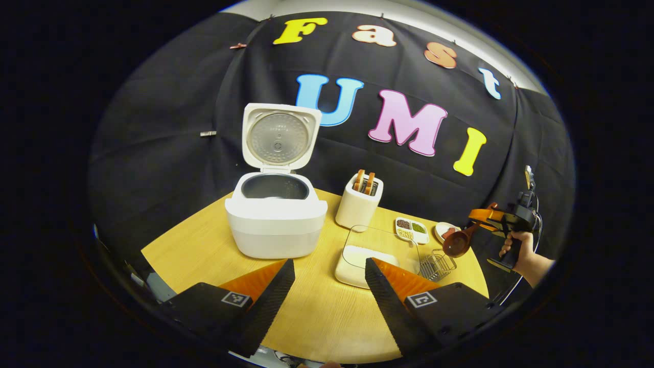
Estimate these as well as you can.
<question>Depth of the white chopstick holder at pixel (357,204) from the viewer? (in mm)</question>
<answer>514 mm.</answer>
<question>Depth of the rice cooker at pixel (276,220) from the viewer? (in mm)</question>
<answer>295 mm.</answer>
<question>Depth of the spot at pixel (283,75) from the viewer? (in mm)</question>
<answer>651 mm.</answer>
